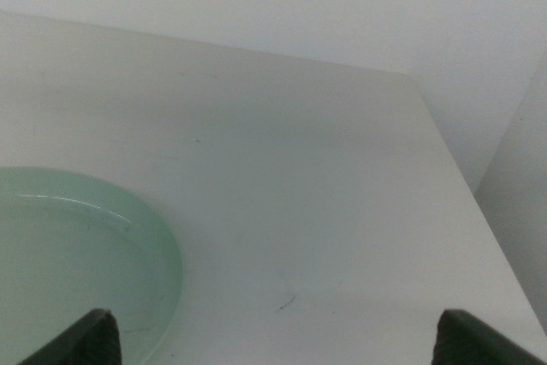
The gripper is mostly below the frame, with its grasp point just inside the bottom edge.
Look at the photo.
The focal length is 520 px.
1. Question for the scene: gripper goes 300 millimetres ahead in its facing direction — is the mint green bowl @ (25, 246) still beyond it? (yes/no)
No
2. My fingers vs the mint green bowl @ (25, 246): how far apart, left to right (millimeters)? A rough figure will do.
139 to the left
